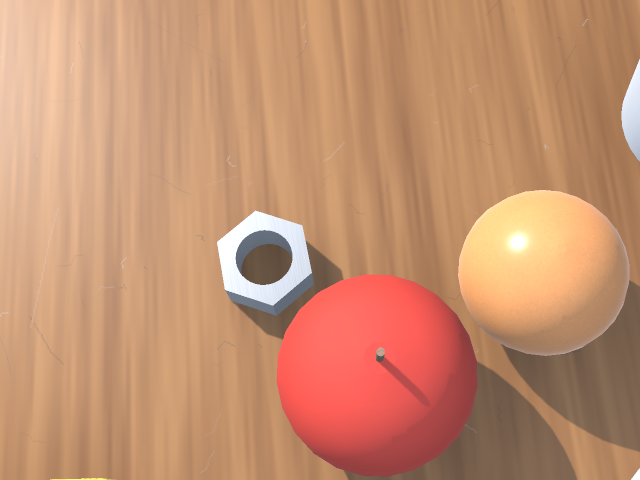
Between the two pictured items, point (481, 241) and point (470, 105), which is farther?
point (470, 105)

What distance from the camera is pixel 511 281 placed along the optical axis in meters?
0.263

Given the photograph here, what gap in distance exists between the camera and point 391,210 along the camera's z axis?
32.5cm

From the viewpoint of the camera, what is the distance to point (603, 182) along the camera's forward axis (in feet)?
1.069

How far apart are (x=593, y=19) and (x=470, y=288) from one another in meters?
0.145

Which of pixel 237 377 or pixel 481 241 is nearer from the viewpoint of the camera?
pixel 481 241

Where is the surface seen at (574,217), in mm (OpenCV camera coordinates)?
(81, -7, 265)

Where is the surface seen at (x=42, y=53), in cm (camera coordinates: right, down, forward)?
(-11.8, -7.9, 35.2)

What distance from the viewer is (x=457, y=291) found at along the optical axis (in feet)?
1.031

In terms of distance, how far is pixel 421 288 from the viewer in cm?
26.9

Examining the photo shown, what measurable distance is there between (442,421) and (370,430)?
0.023 m

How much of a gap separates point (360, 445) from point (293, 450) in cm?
5.6

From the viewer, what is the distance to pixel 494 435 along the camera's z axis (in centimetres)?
29.8

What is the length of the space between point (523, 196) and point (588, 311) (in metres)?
0.044

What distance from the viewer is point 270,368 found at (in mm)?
308

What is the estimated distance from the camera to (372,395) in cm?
24.5

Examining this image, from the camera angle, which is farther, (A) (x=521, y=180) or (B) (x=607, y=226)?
(A) (x=521, y=180)
